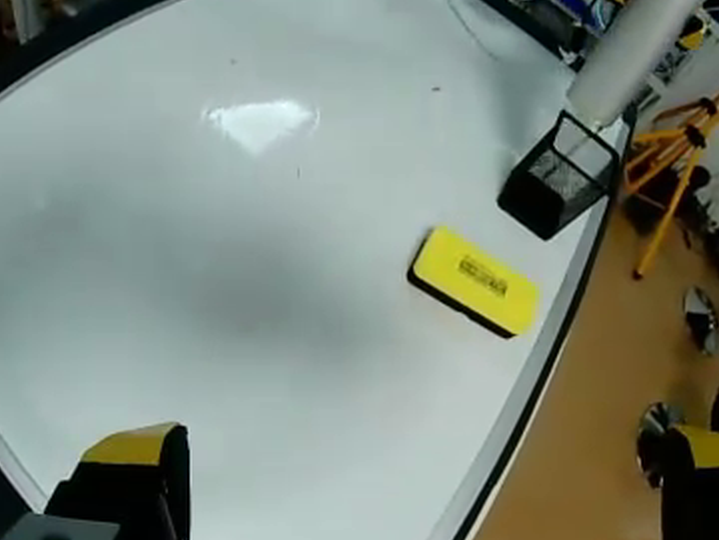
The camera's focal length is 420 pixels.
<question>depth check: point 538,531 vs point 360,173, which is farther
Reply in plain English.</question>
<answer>Point 538,531 is farther.</answer>
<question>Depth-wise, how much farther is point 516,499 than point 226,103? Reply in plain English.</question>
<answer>Roughly 67 centimeters.</answer>
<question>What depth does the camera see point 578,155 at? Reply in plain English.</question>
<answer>I'd say 37 centimeters.</answer>
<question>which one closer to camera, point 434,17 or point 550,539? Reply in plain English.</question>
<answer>Point 434,17, by the look of it.</answer>
